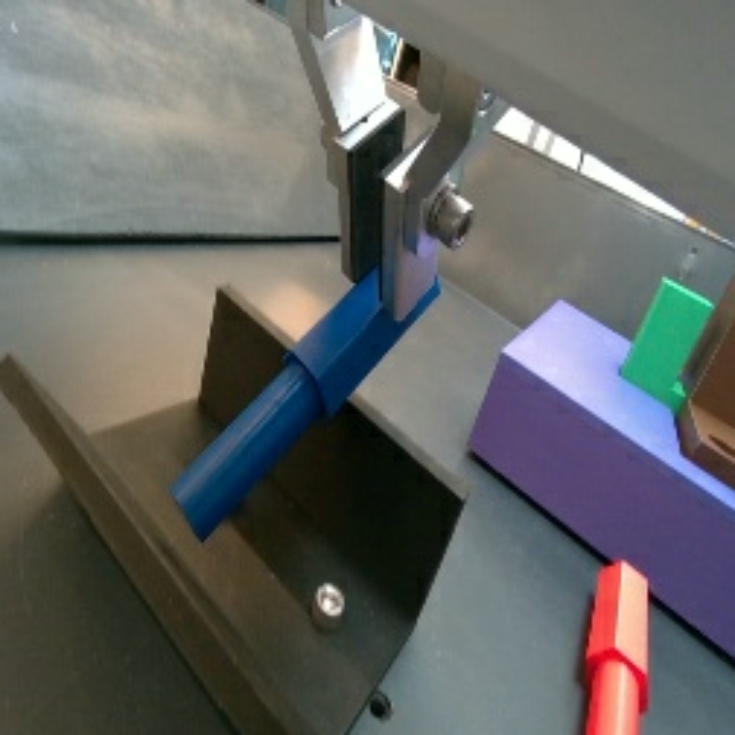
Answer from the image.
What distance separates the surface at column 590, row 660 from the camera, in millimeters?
roughly 173 mm
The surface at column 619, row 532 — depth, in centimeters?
roughly 23.7 cm
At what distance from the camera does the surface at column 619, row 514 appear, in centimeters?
roughly 23.6 cm
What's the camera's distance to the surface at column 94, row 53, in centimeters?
roughly 31.6 cm
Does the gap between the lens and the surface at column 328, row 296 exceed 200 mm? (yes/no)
yes
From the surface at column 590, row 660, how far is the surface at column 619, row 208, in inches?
roughly 17.0 in
